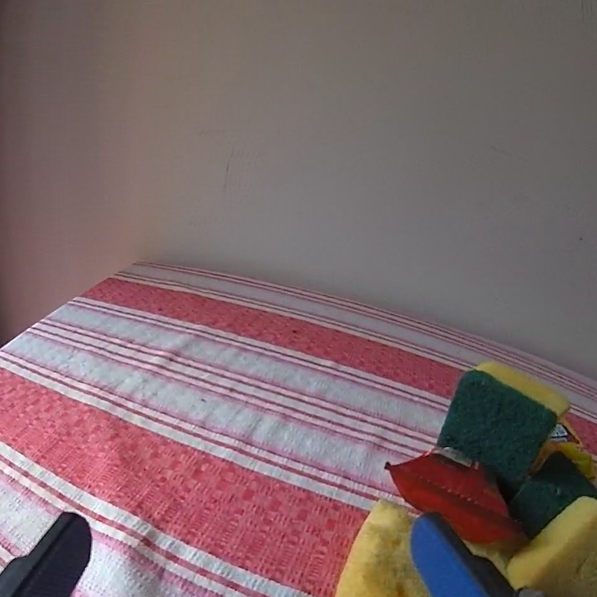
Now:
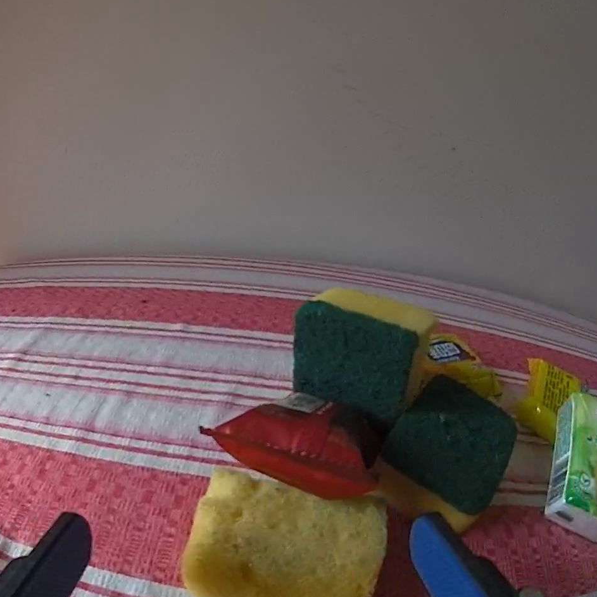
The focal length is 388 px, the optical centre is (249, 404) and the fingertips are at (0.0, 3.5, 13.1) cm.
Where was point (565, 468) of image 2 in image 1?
out of view
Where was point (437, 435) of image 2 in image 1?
[552, 505]
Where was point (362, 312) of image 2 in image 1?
[515, 388]
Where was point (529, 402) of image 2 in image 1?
out of view
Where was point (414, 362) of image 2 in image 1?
[547, 438]
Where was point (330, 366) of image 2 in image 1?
[478, 429]
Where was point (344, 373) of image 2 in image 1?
[488, 437]
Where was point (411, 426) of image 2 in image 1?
[534, 492]
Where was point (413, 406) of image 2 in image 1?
[537, 475]
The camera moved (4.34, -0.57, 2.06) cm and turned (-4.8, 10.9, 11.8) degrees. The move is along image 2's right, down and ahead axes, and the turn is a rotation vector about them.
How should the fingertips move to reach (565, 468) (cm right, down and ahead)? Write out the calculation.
Same point in image 1: out of view, so can't triangulate
Depth: about 14.3 cm
Right of the camera: about 15.7 cm
Down from the camera: about 3.2 cm
Offset = (right, down, depth) - fingertips = (15.7, 3.2, 14.3) - (0.0, 3.5, 13.1) = (15.7, -0.3, 1.2) cm
Between the fingers? no
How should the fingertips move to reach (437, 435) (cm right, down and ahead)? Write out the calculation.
Same point in image 1: (552, 505)
Lens distortion: too large to triangulate
Depth: about 14.8 cm
Right of the camera: about 7.8 cm
Down from the camera: about 1.3 cm
Offset = (right, down, depth) - fingertips = (7.8, 1.3, 14.8) - (0.0, 3.5, 13.1) = (7.8, -2.2, 1.7) cm
Between the fingers? no
